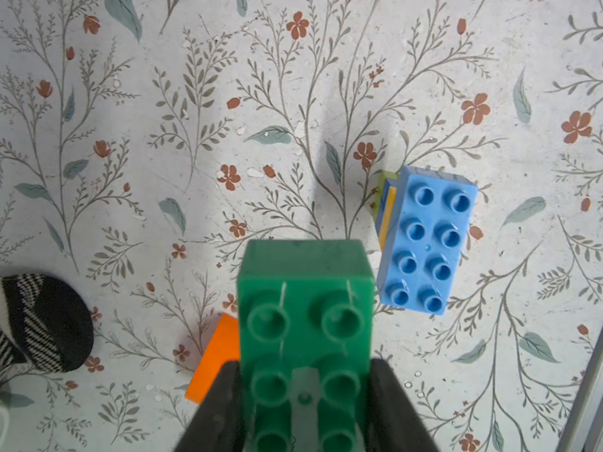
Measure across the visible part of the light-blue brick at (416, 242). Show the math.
True span ≈ 6.4 cm
Edges: (400, 308), (435, 171)
Span in pixels = √((435 - 400)² + (308 - 171)²) = 141 px
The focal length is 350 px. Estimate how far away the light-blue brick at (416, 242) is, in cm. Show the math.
Depth = focal length × true span / span in pixels = 350 × 6.4 / 141 = 15.9 cm
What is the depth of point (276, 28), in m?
0.222
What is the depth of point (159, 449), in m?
0.307
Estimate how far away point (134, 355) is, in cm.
28.7
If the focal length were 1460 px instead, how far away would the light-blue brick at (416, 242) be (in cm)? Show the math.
Depth = focal length × true span / span in pixels = 1460 × 6.4 / 141 = 66.3 cm
